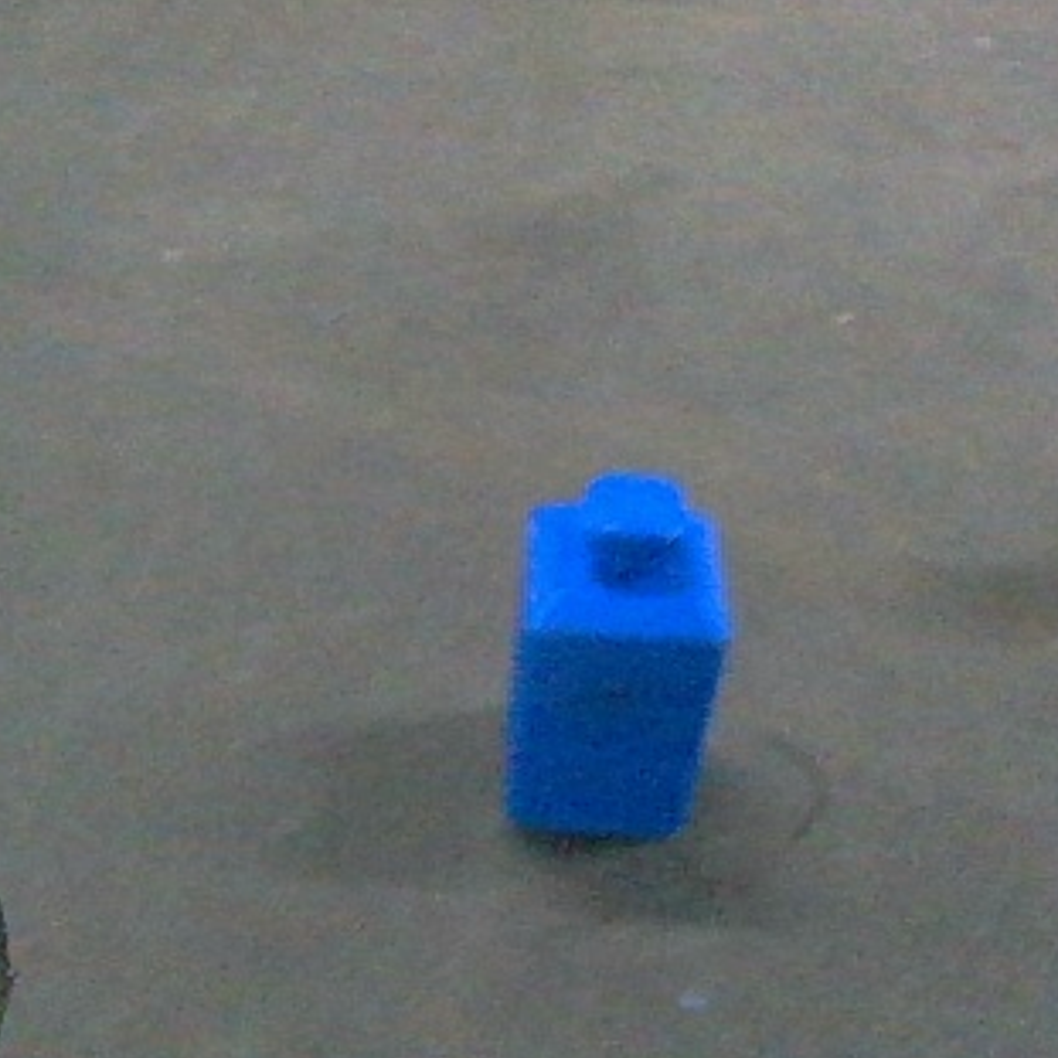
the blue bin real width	47mm.
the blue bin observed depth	314mm.
